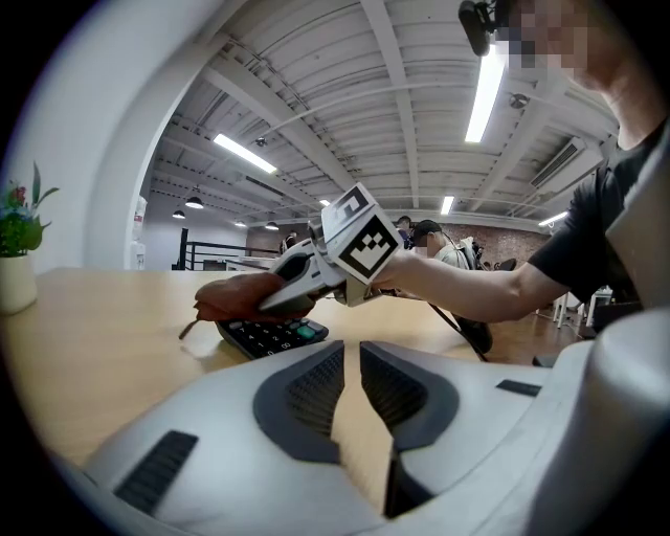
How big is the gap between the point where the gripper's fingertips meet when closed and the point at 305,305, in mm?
98

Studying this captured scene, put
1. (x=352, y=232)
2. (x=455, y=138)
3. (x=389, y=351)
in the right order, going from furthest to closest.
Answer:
(x=455, y=138), (x=352, y=232), (x=389, y=351)

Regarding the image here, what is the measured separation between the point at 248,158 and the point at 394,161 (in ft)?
9.196

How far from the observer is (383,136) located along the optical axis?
7.390 ft

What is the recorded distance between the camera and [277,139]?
7.778ft

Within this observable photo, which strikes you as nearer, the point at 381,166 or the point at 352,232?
the point at 352,232

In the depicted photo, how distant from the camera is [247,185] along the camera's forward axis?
3845 millimetres

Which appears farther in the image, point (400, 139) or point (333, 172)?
point (333, 172)

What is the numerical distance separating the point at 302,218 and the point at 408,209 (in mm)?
3734

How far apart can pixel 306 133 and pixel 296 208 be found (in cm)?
339.2

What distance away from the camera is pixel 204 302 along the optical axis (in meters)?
0.150

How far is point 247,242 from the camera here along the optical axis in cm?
559.1

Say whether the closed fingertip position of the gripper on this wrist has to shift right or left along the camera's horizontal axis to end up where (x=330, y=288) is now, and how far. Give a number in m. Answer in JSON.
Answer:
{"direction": "left", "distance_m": 0.028}

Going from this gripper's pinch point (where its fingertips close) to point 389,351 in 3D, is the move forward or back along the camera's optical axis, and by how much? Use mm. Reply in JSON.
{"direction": "back", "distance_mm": 21}

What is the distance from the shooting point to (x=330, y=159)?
112.84 inches

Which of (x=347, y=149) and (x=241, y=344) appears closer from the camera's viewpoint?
(x=241, y=344)

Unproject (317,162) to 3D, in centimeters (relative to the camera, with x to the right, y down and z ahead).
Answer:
(-57.7, -195.9, 275.1)

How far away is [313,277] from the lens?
17.8cm

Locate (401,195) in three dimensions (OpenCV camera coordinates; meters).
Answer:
(1.579, -1.970, 4.256)

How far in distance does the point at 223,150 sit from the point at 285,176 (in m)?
1.694

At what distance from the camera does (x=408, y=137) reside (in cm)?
190.0

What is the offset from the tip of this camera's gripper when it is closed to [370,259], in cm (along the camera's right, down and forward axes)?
(1.5, -5.7, 4.9)

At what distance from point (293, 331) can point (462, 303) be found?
268 millimetres

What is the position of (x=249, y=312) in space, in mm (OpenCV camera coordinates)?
(-122, 63, 174)

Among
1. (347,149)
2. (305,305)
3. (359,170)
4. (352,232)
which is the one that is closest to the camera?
(352,232)

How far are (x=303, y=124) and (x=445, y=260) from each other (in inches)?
108.16

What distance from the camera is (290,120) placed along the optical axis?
156.2 centimetres
